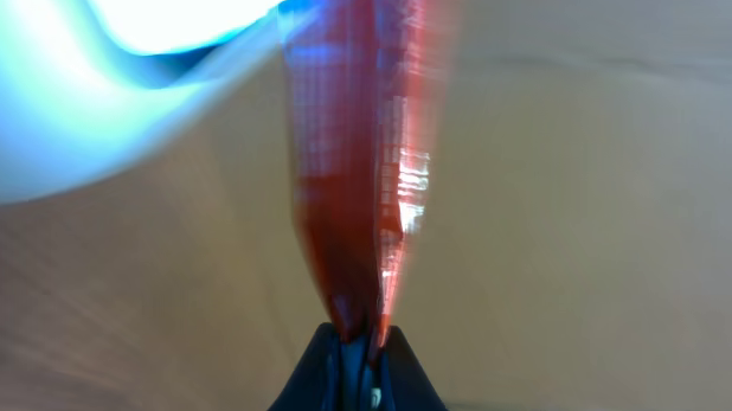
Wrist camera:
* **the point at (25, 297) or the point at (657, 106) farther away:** the point at (657, 106)
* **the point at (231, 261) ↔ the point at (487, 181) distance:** 7 inches
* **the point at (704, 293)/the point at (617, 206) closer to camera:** the point at (617, 206)
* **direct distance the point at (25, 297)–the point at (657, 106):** 12 inches
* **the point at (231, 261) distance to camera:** 10 inches
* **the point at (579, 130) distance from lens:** 9 inches
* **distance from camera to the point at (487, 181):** 11 inches
